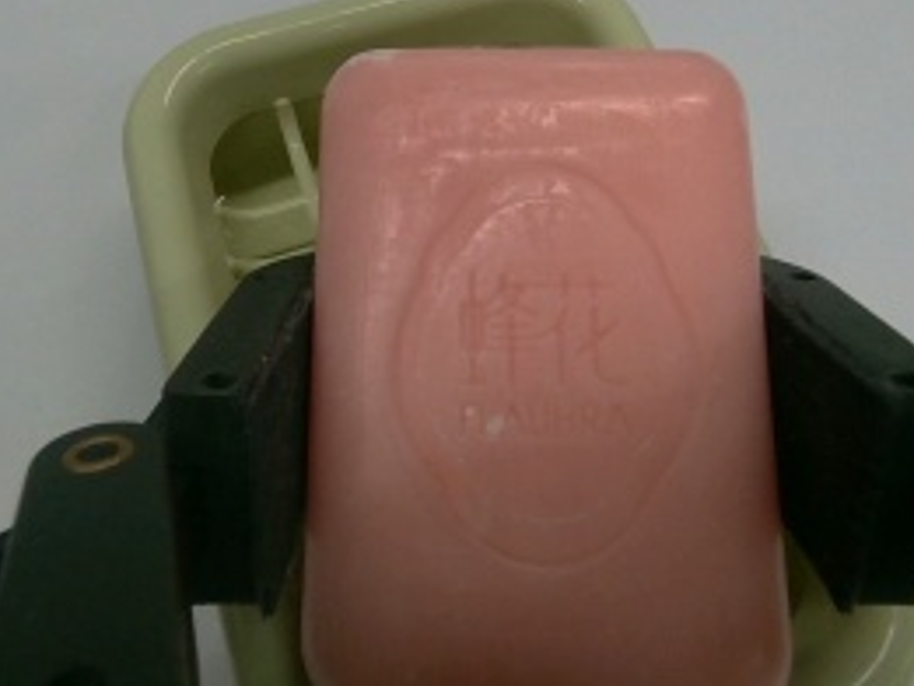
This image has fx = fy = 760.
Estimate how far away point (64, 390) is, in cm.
13.1
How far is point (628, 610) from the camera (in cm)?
6.9
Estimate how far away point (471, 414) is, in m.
0.072
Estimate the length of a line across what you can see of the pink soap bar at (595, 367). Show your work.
Actual size ≈ 4.6 cm
Edge pixels: (316, 367), (765, 367)
Size in the image = 765 − 316 = 449 px
